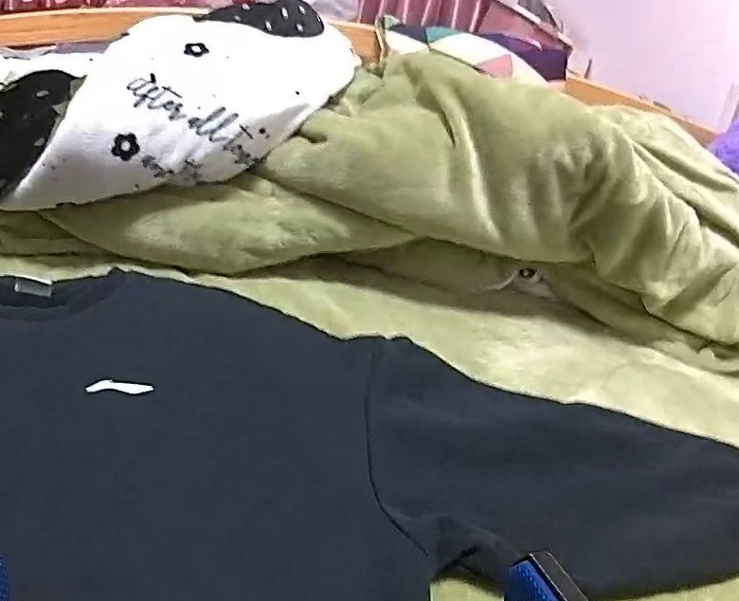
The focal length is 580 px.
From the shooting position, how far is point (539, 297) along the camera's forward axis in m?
0.693

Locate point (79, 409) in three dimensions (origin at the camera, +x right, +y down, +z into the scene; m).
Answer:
(-0.193, 0.070, 0.351)

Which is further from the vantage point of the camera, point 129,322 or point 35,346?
point 129,322

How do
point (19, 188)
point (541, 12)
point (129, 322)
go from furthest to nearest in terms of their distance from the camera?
point (541, 12) → point (19, 188) → point (129, 322)

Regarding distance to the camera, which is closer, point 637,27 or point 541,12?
point 637,27

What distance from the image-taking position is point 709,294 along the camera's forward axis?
64.2cm

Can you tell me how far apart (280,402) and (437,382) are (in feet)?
0.424

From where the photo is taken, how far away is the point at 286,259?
58.3cm

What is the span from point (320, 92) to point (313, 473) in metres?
0.418

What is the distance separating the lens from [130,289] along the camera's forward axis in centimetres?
49.4

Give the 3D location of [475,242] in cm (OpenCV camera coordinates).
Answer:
(10.7, -5.9, 58.1)

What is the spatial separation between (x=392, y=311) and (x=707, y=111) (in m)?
1.377

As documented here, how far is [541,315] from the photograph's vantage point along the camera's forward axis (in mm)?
650

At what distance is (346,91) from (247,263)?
235 mm

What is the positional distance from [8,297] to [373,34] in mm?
742

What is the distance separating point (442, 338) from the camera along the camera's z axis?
0.550 m

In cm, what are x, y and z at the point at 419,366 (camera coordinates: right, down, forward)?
(4.0, 5.1, 46.0)

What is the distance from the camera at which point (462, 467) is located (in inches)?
14.75

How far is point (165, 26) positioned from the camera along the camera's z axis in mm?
563

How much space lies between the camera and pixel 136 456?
32.3 centimetres

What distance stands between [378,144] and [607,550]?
406 millimetres

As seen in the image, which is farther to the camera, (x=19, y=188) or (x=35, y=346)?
(x=19, y=188)

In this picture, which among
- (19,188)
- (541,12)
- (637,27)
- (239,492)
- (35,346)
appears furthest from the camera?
(541,12)
